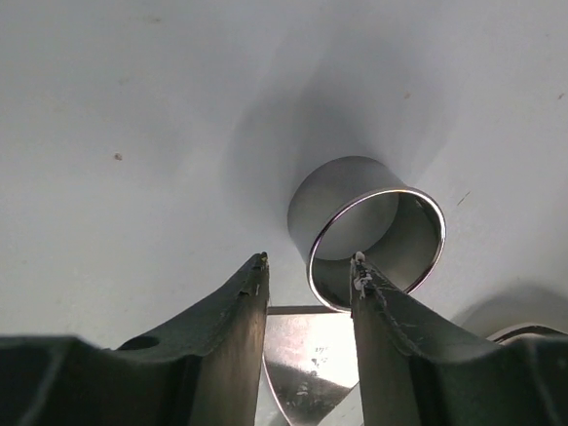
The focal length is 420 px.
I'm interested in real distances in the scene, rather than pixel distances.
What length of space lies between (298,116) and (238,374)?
0.11 metres

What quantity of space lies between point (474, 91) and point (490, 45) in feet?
0.06

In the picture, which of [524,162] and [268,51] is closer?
[268,51]

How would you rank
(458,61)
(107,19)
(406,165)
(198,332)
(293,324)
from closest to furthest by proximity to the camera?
(198,332)
(107,19)
(458,61)
(406,165)
(293,324)

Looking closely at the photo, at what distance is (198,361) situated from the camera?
2.31 inches

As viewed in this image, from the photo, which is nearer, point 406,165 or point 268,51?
point 268,51

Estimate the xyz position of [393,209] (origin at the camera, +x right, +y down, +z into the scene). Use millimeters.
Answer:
(52, -2, 195)

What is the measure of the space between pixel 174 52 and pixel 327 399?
216 mm

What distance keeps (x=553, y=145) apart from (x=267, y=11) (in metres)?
0.16

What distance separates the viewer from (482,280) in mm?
247

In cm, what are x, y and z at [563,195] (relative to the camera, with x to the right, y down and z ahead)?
(16.1, -1.0, 22.8)

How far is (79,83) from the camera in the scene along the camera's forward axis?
13.9 cm

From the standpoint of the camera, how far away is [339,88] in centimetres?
16.1

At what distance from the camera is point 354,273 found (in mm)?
125

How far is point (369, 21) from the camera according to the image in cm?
15.1

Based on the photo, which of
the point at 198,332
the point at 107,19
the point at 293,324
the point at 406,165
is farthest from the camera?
the point at 293,324

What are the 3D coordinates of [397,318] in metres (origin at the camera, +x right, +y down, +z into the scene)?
(0.024, 0.022, 0.087)

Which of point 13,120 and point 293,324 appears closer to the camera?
point 13,120

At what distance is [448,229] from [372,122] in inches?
3.21

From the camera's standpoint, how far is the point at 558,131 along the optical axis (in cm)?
20.3

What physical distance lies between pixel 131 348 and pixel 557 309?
1.031ft

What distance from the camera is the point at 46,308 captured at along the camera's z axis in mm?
178

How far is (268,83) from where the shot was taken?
153mm
